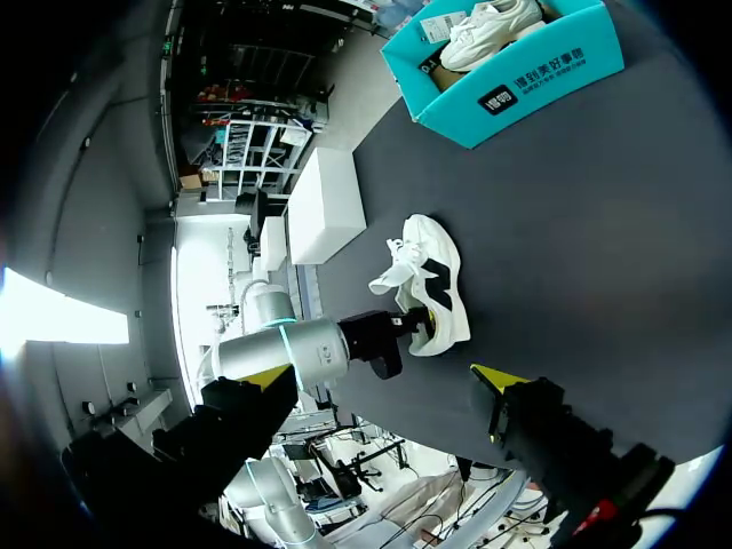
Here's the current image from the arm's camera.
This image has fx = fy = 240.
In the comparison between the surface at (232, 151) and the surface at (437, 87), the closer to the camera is the surface at (437, 87).
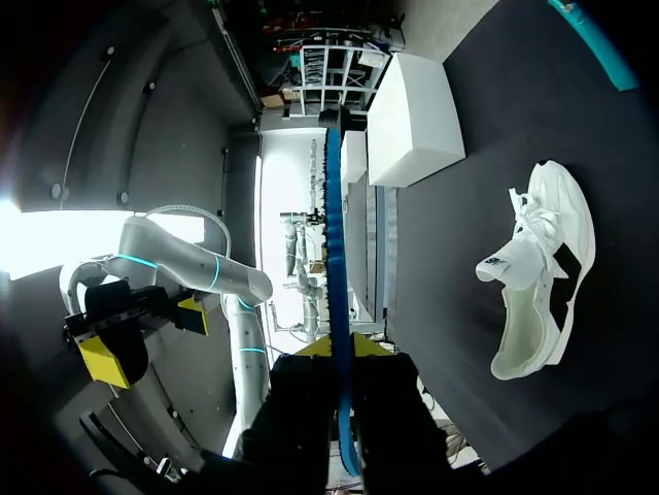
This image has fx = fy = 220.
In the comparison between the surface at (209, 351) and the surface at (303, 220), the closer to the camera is the surface at (303, 220).
